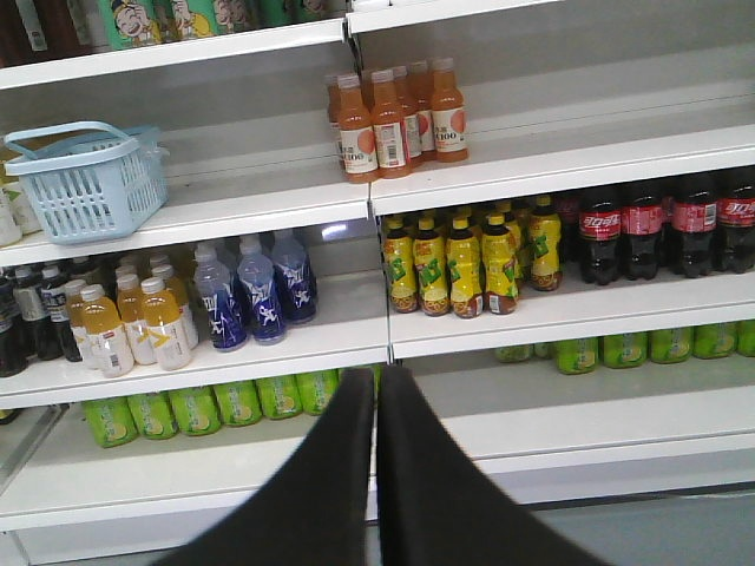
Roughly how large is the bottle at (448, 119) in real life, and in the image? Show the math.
True size ≈ 19.3 cm
Edge pixels: (442, 59), (453, 160)
Size in the image = √((453 − 442)² + (160 − 59)²) = 102 px
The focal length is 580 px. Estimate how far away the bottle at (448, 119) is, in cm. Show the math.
Depth = focal length × true size ÷ size in the image = 580 × 19.3 ÷ 102 = 109.7 cm
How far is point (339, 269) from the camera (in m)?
1.456
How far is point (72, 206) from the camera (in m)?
0.982
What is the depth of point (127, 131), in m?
1.145
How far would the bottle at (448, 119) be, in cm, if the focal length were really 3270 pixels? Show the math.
Depth = focal length × true size ÷ size in the image = 3270 × 19.3 ÷ 102 = 618.7 cm
